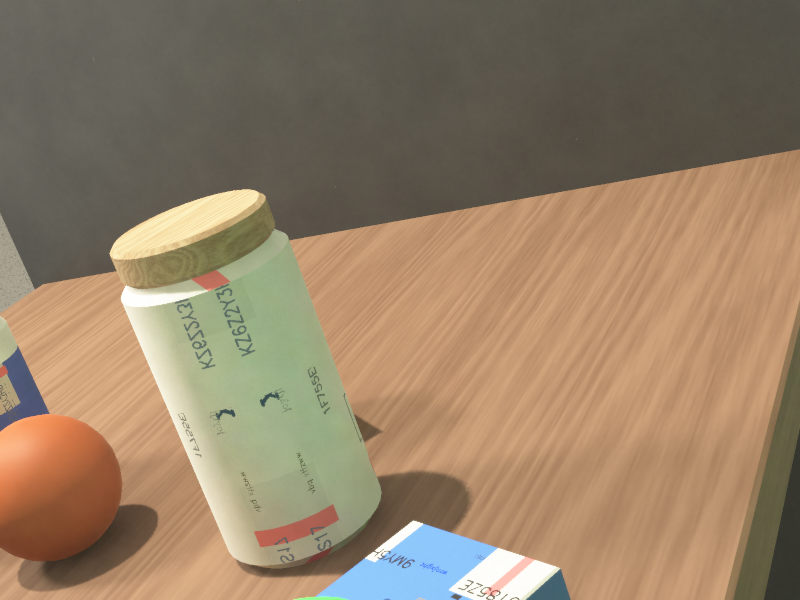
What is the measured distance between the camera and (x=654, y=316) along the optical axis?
59.0 centimetres

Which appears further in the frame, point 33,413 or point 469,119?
point 469,119

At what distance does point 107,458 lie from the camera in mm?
539

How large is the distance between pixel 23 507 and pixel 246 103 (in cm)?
45.4

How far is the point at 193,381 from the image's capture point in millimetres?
446

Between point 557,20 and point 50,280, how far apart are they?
525 millimetres

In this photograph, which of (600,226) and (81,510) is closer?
(81,510)

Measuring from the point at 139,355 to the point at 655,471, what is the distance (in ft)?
1.407

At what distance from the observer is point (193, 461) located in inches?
18.60

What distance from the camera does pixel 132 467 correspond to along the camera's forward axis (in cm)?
62.2

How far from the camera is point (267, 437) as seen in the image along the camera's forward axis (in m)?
0.453

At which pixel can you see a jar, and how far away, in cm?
(248, 378), 44.5 cm

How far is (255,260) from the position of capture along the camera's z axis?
0.442m

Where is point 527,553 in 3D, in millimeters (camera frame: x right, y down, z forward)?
(47, 93, 436)

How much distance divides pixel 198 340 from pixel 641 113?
17.22 inches

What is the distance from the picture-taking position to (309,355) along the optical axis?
0.459 metres

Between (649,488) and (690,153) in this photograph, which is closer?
(649,488)

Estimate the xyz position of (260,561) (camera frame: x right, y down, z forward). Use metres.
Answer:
(-0.056, 0.104, 0.475)
